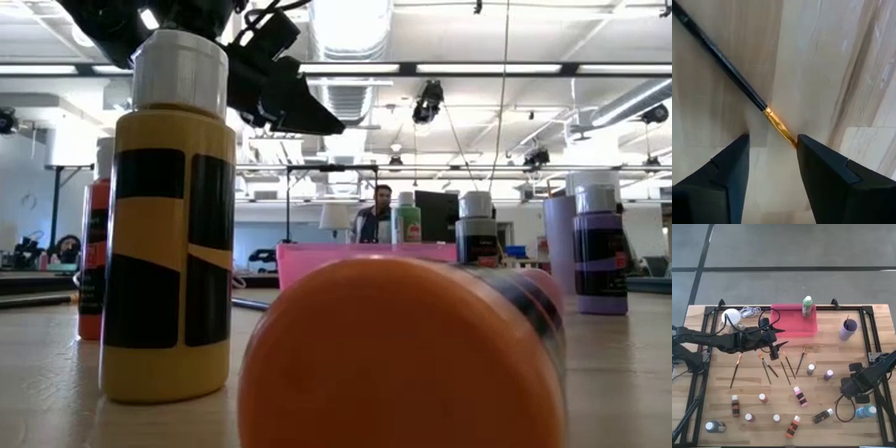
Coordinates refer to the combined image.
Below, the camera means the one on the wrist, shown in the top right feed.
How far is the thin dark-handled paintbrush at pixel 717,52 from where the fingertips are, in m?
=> It's 0.058 m.
